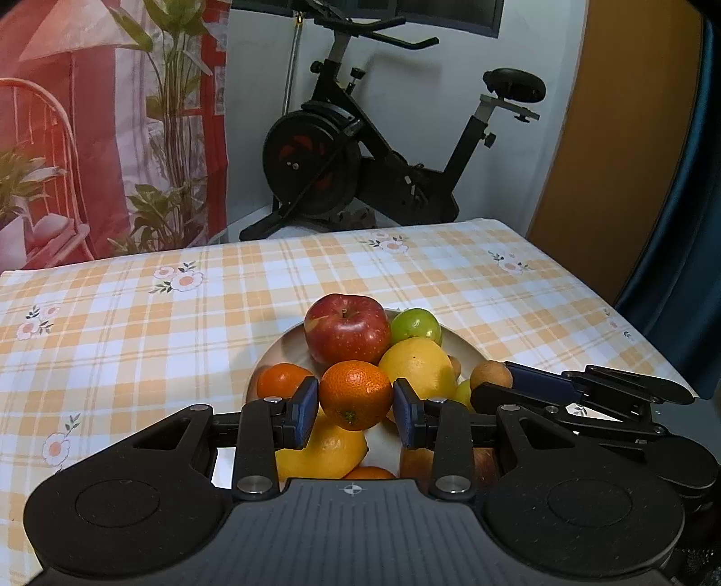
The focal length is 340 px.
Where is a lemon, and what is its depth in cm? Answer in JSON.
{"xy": [334, 450], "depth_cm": 17.1}
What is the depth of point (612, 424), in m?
0.115
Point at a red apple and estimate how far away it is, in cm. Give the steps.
Location: (344, 326)
Endpoints: (304, 332), (389, 326)
Span in pixels = √((389 − 304)² + (332 − 326)²) = 85 px
Actual span ≈ 6.0 cm
Depth = focal length × actual span ÷ span in pixels = 340 × 6.0 ÷ 85 = 24.0 cm
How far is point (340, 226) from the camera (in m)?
1.454
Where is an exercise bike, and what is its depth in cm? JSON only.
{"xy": [316, 169], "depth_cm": 124.5}
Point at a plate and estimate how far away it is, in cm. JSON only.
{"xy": [289, 349], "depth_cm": 26.0}
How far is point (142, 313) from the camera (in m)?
0.294
